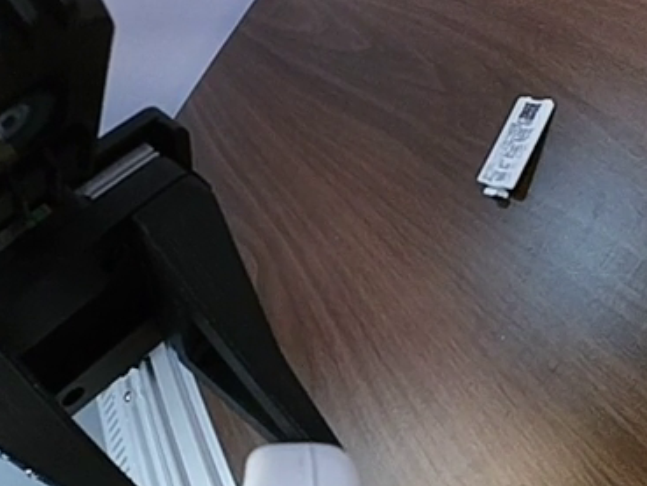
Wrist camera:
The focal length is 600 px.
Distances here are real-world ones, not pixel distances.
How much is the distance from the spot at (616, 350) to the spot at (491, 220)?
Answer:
Around 98 mm
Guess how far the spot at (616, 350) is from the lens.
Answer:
Around 228 mm
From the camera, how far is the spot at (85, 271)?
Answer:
Around 130 mm
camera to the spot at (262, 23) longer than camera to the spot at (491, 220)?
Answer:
Yes
